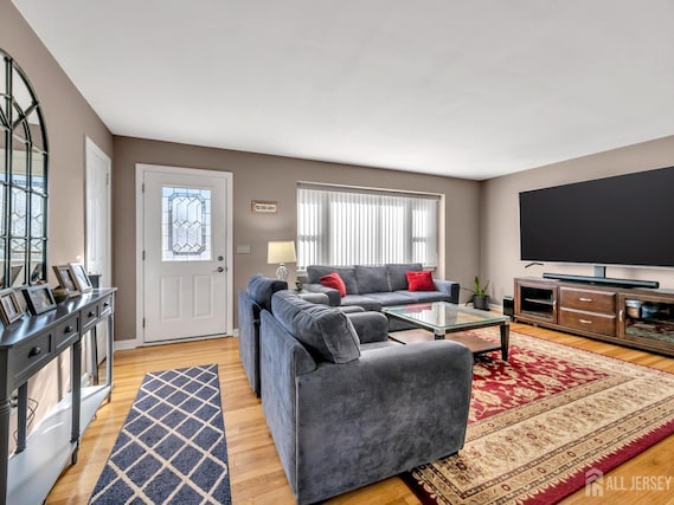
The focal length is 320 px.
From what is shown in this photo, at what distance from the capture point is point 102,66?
7.20 ft

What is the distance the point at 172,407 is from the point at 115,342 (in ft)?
6.02

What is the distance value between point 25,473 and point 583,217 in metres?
5.48

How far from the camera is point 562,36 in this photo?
6.27 ft

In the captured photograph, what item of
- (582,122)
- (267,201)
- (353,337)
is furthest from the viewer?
(267,201)

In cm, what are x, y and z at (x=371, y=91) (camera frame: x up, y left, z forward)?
(131, -28, 259)

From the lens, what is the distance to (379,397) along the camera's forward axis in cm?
143

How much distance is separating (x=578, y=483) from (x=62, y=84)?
12.9ft

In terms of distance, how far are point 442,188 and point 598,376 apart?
3.63m

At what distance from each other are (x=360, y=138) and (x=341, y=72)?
4.63 ft

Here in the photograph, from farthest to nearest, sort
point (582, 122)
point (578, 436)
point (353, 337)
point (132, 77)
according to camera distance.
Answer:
1. point (582, 122)
2. point (132, 77)
3. point (578, 436)
4. point (353, 337)

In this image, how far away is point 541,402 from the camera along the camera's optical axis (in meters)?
2.33

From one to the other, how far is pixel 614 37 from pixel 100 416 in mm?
4045

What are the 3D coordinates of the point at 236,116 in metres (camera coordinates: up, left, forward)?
(1.31, 0.97, 3.04)

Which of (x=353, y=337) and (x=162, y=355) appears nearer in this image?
(x=353, y=337)

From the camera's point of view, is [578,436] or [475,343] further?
[475,343]

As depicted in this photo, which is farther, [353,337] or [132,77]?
[132,77]

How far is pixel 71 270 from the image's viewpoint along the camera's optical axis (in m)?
2.03

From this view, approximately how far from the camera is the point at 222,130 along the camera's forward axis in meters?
3.39

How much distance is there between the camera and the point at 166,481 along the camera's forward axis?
1523 mm

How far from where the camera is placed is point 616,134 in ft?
11.7

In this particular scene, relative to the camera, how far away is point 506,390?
251 centimetres

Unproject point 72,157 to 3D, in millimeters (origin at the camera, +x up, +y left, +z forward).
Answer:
(727, 2024, 2393)
